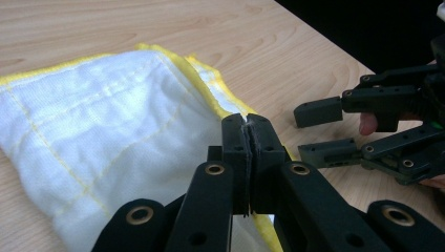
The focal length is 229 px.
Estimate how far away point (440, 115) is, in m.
0.153
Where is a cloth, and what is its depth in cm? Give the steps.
Location: (104, 121)
Edges: (20, 179), (207, 67)
Apparent span = sqrt((207 - 20)^2 + (179 - 67)^2) = 218 px
Real span: about 16.1 cm
Distance = focal length * real span / apparent span = 229 * 16.1 / 218 = 16.9 cm
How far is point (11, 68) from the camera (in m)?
0.168
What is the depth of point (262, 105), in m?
0.228
